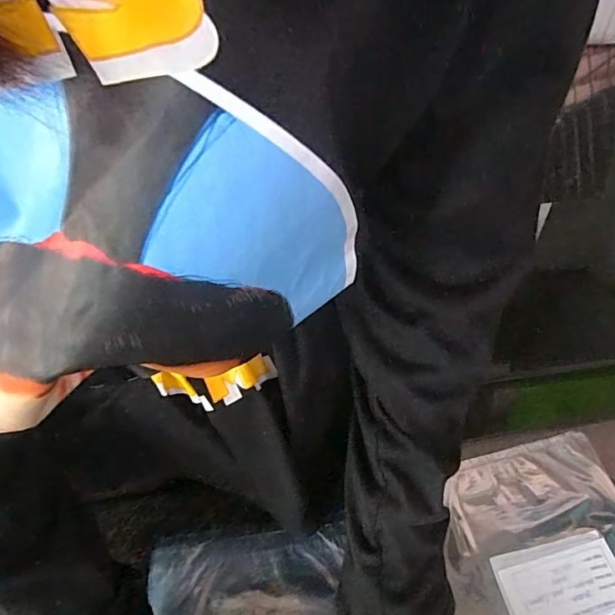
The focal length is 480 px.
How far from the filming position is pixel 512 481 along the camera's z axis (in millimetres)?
414

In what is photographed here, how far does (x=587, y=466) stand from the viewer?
0.417 metres

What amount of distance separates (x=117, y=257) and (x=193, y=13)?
0.055 m

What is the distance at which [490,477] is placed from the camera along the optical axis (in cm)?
41.5

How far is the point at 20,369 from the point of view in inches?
5.84

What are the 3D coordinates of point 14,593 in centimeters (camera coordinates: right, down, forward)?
(-14.8, 14.9, 24.4)

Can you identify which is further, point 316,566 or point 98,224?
point 316,566

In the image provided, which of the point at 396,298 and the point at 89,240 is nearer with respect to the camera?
the point at 89,240

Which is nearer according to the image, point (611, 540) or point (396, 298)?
point (396, 298)

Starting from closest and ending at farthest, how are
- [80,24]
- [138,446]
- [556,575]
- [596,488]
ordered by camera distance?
1. [80,24]
2. [138,446]
3. [556,575]
4. [596,488]

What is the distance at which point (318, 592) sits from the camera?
1.157 feet

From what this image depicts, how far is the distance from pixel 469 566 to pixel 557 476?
0.129 m

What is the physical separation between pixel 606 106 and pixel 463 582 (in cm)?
114.4

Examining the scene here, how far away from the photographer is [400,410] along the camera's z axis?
28.1 cm

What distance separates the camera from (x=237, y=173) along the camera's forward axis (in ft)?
0.406

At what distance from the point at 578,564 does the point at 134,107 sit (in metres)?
0.447

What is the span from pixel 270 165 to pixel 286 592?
352mm

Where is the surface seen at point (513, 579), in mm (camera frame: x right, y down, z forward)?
(175, 230, 352)

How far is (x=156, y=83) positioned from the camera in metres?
0.115

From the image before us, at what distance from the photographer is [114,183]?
123mm

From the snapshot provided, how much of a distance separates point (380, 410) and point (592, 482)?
0.277m

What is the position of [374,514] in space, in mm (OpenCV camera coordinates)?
(44, 136, 290)

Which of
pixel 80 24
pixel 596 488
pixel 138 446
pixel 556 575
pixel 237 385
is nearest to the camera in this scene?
pixel 80 24
